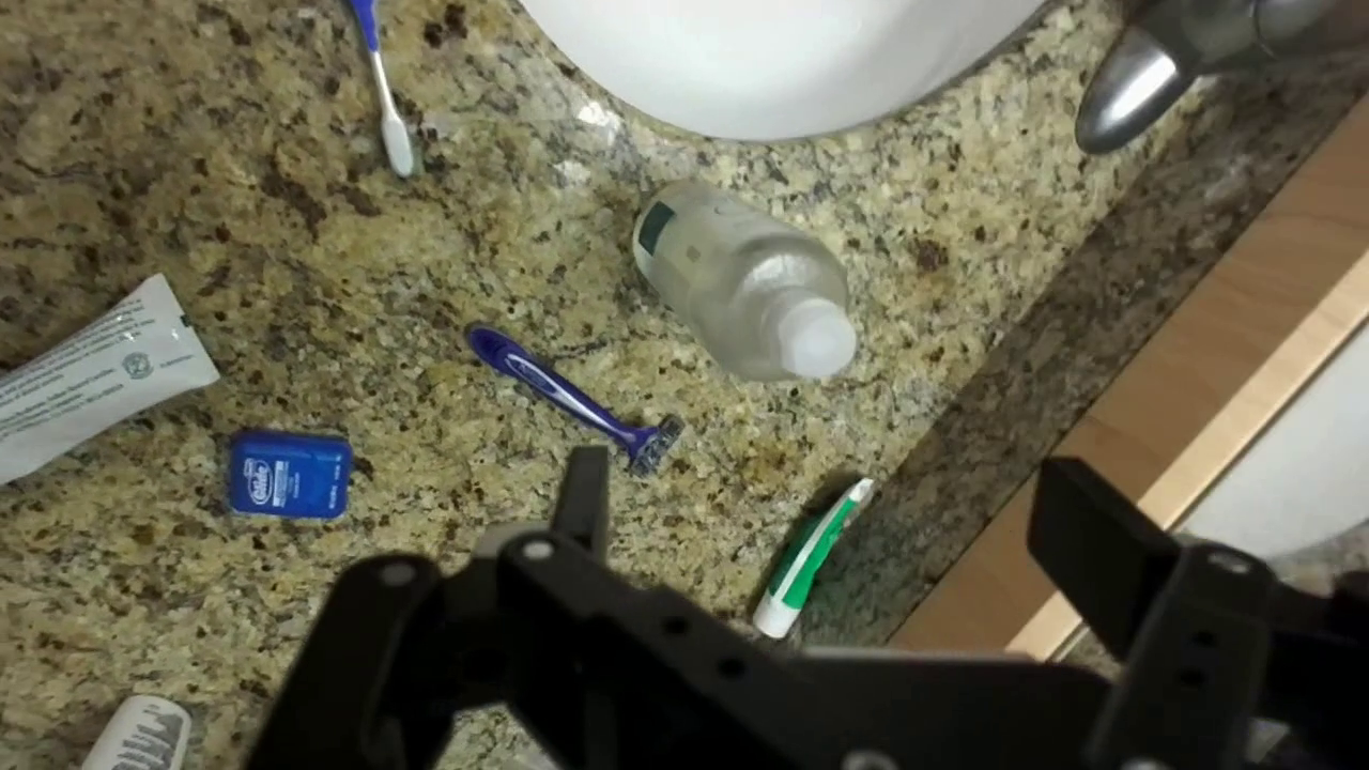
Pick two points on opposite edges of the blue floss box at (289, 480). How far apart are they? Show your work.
Physical span: about 4.2 cm
Edges: (286, 517), (293, 433)
Apparent span = sqrt((293 - 286)^2 + (517 - 433)^2) = 84 px
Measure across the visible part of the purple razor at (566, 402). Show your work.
Physical span: about 11.1 cm
Edges: (481, 360), (665, 451)
Apparent span = sqrt((665 - 481)^2 + (451 - 360)^2) = 205 px
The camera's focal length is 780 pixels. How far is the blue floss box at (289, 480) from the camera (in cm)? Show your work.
Distance = focal length * physical span / apparent span = 780 * 4.2 / 84 = 39.0 cm
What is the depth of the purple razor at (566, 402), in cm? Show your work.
Distance = focal length * physical span / apparent span = 780 * 11.1 / 205 = 42.2 cm
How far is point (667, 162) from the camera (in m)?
0.376
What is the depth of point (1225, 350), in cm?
35.4
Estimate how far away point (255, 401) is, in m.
0.370
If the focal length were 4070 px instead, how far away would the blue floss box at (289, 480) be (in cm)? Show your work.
Distance = focal length * physical span / apparent span = 4070 * 4.2 / 84 = 203.5 cm
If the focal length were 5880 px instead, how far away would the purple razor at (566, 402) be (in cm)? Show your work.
Distance = focal length * physical span / apparent span = 5880 * 11.1 / 205 = 318.4 cm
